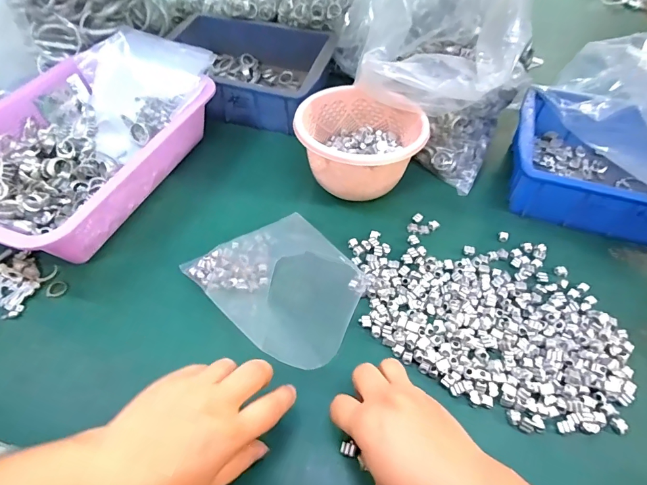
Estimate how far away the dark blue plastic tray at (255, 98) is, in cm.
59.8
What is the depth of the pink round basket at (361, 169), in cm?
47.6
